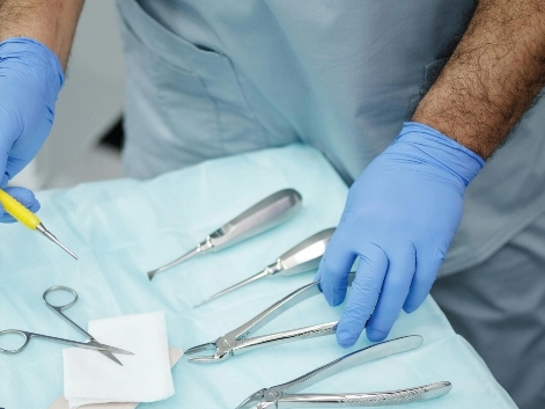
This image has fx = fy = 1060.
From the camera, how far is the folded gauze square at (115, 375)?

~0.739m

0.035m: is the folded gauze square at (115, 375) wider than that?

yes

